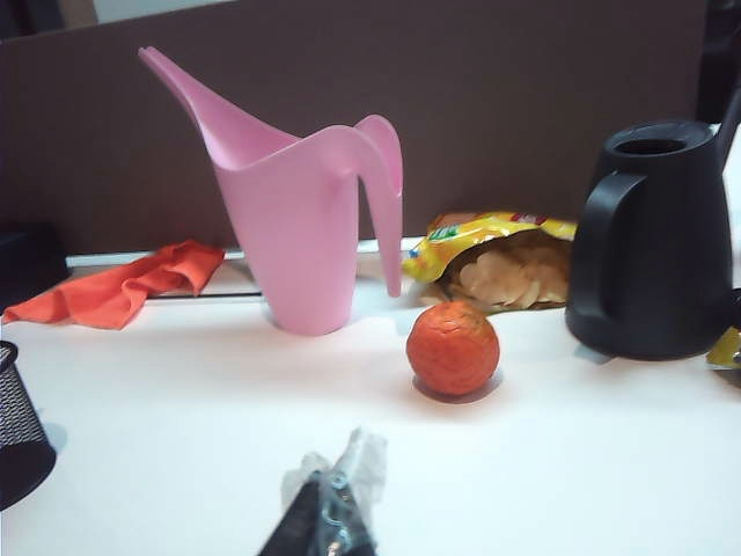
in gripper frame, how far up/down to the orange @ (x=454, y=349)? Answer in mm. Down by 173 mm
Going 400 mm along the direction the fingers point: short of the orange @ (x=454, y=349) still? No
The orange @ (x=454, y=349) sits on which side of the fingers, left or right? Right
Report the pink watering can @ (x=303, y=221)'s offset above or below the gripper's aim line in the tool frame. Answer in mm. Down by 127 mm
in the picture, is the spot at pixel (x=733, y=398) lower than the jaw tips No
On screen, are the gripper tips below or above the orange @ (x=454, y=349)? Below
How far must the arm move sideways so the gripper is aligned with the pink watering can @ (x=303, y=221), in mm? Left by 66 mm
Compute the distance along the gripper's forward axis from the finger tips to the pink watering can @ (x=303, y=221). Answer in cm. 37.2 cm
